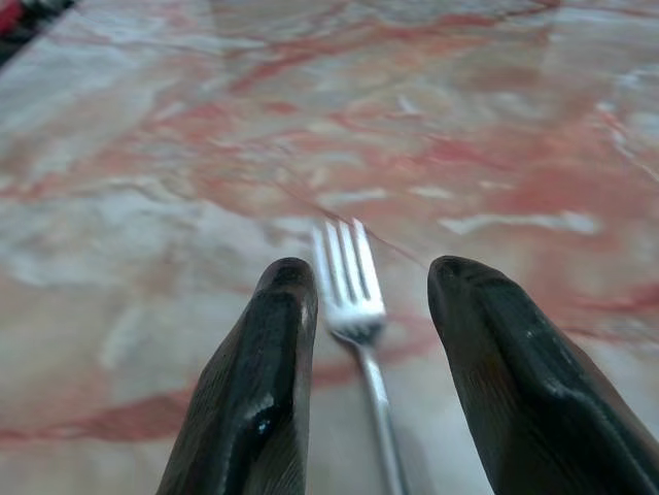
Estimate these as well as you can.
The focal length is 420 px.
Which one is more in the foreground, the fork located at (355, 299) or the surface at (382, 396)? -> the surface at (382, 396)
Which object lies further away from the lens, the surface at (60, 70) or the surface at (55, 114)? -> the surface at (60, 70)
what depth is the surface at (141, 287) at
Round it. -> 0.17 meters
Which one is closer to the lens, the surface at (150, 226) or the surface at (361, 415), in this image? -> the surface at (361, 415)
How much distance lies between the surface at (382, 396) and the fork located at (355, 299), point to point? Round it. -> 0.04 meters
I'm checking: the surface at (154, 94) further than 0.2 meters from the camera? Reply YES or NO. -> YES
